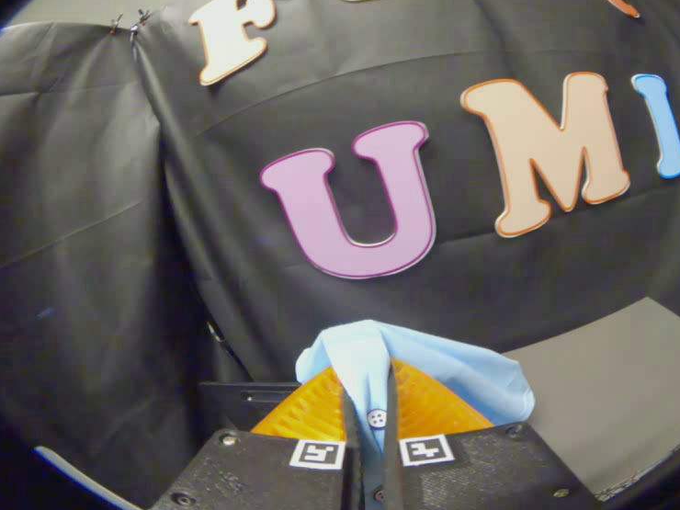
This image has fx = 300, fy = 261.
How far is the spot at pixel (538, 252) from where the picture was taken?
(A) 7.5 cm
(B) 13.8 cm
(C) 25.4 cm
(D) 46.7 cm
D
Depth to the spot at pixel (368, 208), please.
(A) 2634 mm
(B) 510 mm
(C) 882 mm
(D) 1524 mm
B
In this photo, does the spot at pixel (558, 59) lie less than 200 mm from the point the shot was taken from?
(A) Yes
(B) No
B
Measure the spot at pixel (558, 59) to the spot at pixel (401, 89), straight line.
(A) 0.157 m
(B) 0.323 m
B
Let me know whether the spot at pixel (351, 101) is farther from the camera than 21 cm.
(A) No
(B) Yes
B
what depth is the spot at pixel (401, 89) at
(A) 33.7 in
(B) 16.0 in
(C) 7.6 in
B
